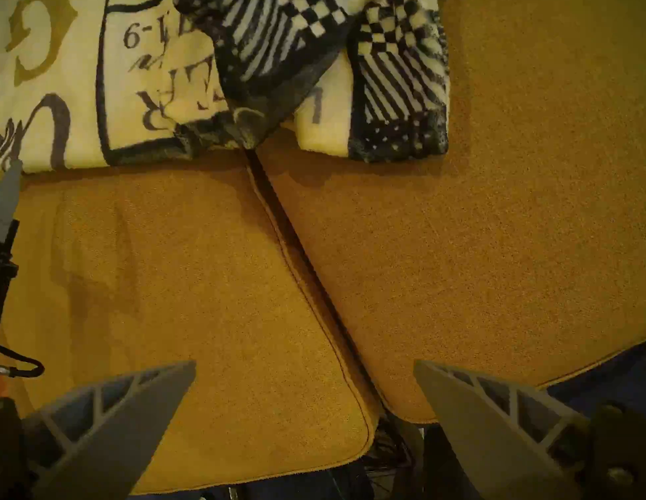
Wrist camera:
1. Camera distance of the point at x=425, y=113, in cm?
21.5 centimeters
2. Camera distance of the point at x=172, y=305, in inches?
12.9 inches
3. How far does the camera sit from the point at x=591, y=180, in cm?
21.8 centimeters
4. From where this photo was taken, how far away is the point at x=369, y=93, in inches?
9.4 inches
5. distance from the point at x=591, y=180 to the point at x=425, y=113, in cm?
13.5 centimeters
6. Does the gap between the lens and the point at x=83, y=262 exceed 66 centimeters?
nope
